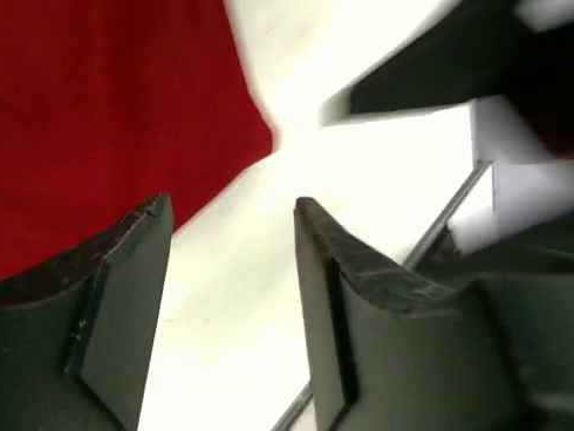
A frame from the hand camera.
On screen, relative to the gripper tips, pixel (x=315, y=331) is lower.
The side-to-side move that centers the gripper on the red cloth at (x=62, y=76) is 7.8 cm to the left.
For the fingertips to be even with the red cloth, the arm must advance 7.5 cm.
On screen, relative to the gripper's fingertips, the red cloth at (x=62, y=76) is higher.
